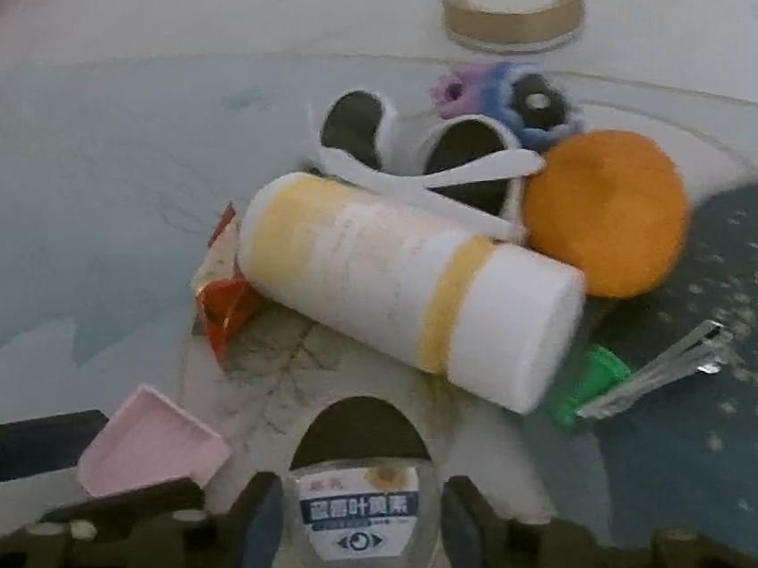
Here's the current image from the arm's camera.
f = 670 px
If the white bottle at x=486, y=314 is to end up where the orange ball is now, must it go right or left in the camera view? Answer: Right.
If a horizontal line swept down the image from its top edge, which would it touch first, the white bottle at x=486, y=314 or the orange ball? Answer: The orange ball.
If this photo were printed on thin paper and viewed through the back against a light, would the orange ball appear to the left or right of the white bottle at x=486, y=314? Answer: Left.
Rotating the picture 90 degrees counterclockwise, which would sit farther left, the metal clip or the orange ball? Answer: The orange ball.
